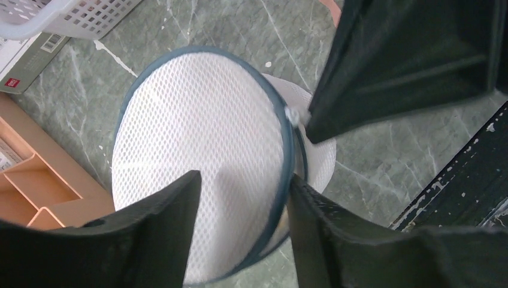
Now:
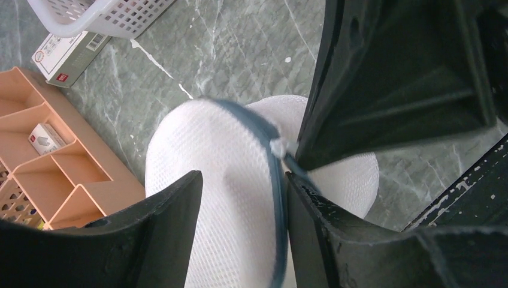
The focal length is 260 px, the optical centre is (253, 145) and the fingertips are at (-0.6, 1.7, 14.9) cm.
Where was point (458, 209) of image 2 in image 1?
[434, 208]
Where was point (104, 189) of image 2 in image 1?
[73, 209]
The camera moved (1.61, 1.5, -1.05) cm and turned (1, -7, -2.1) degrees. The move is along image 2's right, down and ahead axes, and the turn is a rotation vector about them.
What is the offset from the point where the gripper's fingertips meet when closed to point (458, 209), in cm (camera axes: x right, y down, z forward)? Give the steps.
Match in image 1: (434, 208)
Lens distortion: small
Corrected for the turn = (434, 208) rotated by (-1, 7, 2.1) degrees = (484, 227)
Parallax in x = 484 - 458 = 26 px
Pixels from centre = 484 - 253 = 231 px
Depth = (focal length * move right - pixels from centre * move ahead) / parallax = (260 * 1.61 - 231 * (-1.05)) / 26 = (418.6 - (-242.55)) / 26 = 661.15 / 26 = 25.4 cm
Right of the camera: about 20.4 cm
Down from the camera: about 6.4 cm
Offset = (right, down, depth) - fingertips = (20.4, 6.4, 25.4) - (-0.6, 1.7, 14.9) = (21.0, 4.7, 10.5) cm
Between the fingers? no
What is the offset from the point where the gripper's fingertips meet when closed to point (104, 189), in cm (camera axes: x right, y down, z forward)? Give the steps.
Match in image 1: (73, 209)
Lens distortion: small, but the shift is too small to rely on once the turn is undone
Estimated depth: about 29.5 cm
Right of the camera: about -17.1 cm
Down from the camera: about 5.0 cm
Offset = (right, down, depth) - fingertips = (-17.1, 5.0, 29.5) - (-0.6, 1.7, 14.9) = (-16.5, 3.3, 14.6) cm
Between the fingers? no
